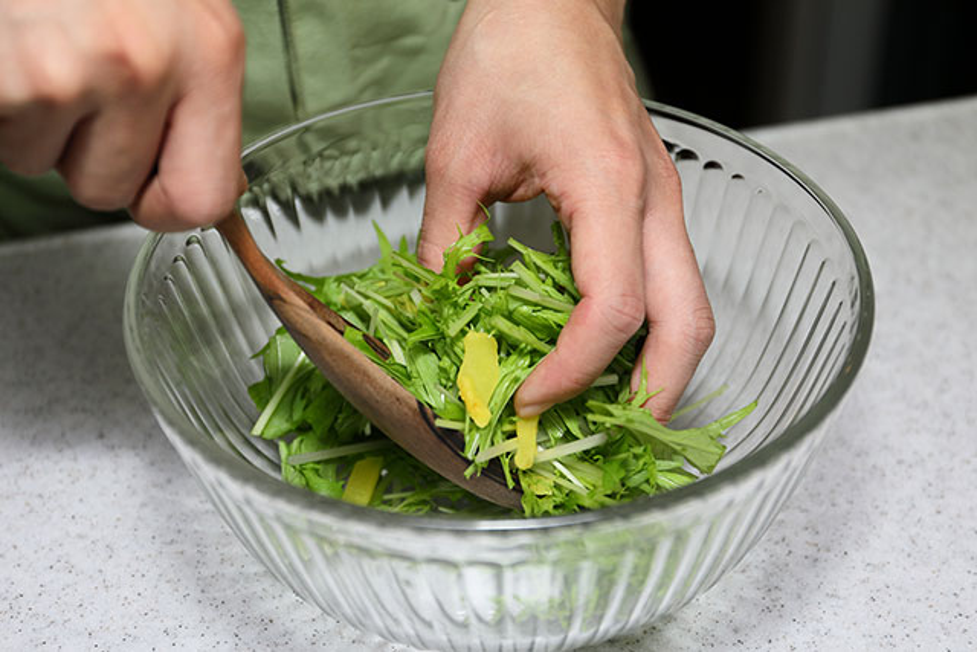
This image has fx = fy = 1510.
Tell me how far into the scene the bowl rim sits, measured from the camera. Use a full sentence.
From the viewpoint of this photo, the bowl rim is 16.4 inches away.
Looking at the yellow takuan slice seen at (478, 374), how wide is it? Use a full sentence.
Side to side, the width of the yellow takuan slice seen at (478, 374) is about 0.5 inches.
Please compute the straight-line distance between the wooden spoon seen at (362, 373) and the yellow takuan slice seen at (478, 374). Use a full sentence.
The actual distance between the wooden spoon seen at (362, 373) and the yellow takuan slice seen at (478, 374) is close to 1.5 inches.
How long is the bowl rim? Use a full sentence.
A ruler laid along the bowl rim would read about 8.1 inches.
